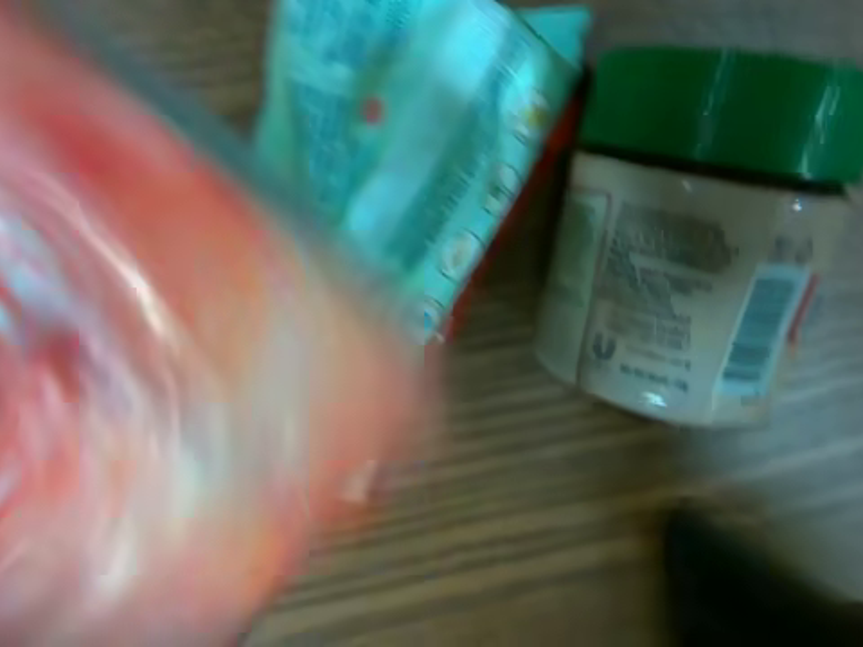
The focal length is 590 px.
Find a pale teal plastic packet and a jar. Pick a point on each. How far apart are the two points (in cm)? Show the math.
Pale teal plastic packet: at (418, 87), depth ≈ 12.7 cm
Jar: at (730, 133), depth ≈ 12.0 cm
Offset across the image ≈ 6.6 cm
Depth offset = 12.7 − 12.0 = 0.7 cm
Total distance = √(offset across the image² + depth offset²) = √(6.6² + 0.7²) = 6.6 cm
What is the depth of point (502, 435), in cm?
21.0
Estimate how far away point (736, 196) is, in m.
0.121
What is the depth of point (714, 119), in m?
0.121
